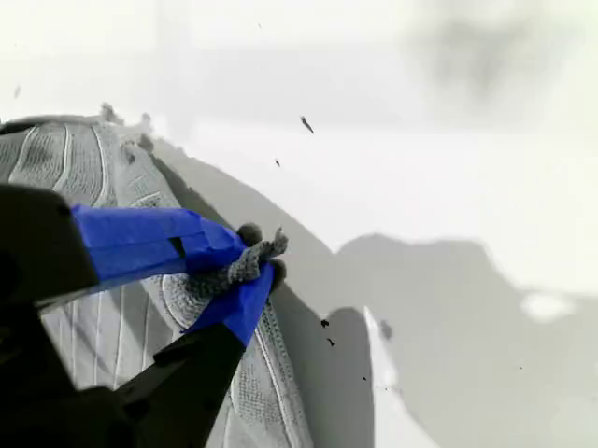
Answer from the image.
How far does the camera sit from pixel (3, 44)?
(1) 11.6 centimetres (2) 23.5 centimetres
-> (2)
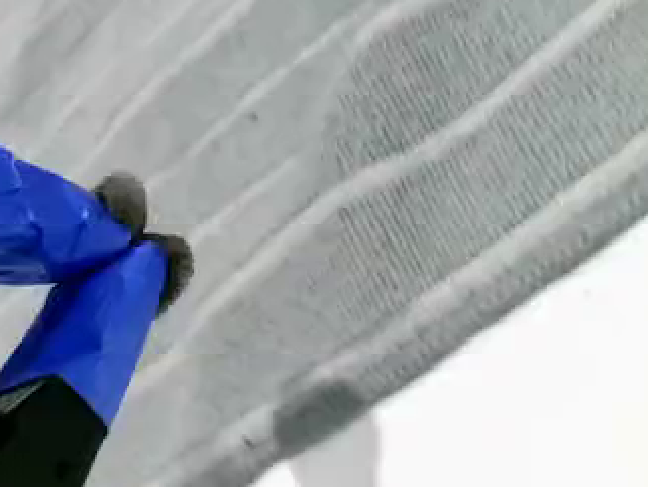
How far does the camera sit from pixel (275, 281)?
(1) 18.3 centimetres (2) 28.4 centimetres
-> (1)
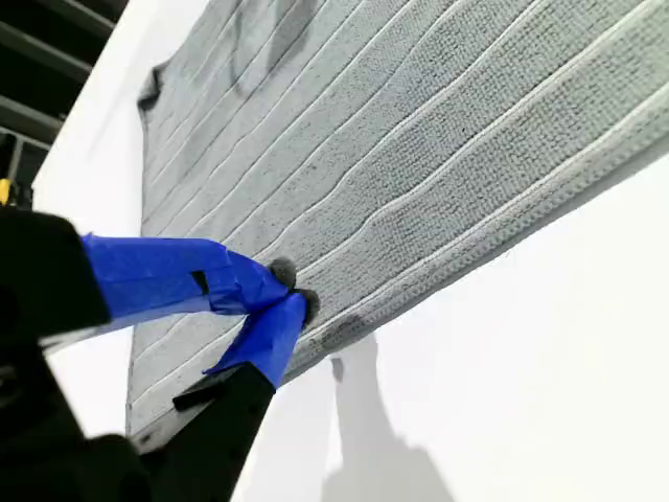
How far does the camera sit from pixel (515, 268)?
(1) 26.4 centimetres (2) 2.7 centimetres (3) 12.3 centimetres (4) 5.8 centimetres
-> (3)
